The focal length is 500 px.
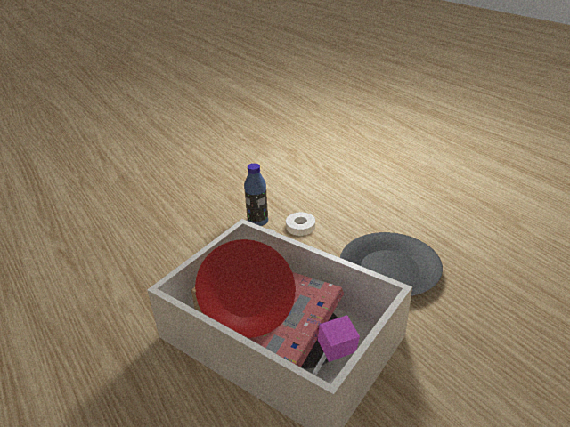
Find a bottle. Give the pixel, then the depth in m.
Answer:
(256,196), 1.188 m

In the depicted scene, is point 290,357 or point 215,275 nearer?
point 290,357

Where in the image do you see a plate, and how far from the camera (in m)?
(396,259), 1.109 m

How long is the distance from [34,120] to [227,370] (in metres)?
1.423

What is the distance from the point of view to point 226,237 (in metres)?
1.010

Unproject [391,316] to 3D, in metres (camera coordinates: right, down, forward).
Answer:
(0.172, 0.166, 0.813)

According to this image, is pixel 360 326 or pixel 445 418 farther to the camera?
pixel 360 326

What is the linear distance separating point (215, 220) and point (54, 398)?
0.556 metres

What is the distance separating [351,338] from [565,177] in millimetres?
929

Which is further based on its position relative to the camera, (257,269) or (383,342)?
(257,269)

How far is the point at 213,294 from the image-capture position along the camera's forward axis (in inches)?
35.15

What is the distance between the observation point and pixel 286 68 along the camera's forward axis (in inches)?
88.13

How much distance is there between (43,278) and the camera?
1102mm

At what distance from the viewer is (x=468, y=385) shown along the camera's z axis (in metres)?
0.837

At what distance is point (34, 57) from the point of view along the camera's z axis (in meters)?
2.515

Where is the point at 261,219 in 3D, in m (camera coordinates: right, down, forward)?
(-0.057, 0.014, 1.228)

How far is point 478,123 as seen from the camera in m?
1.688

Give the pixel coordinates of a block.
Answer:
(337,338)

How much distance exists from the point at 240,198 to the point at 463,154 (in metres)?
0.689

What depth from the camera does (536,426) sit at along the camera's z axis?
77.2 cm
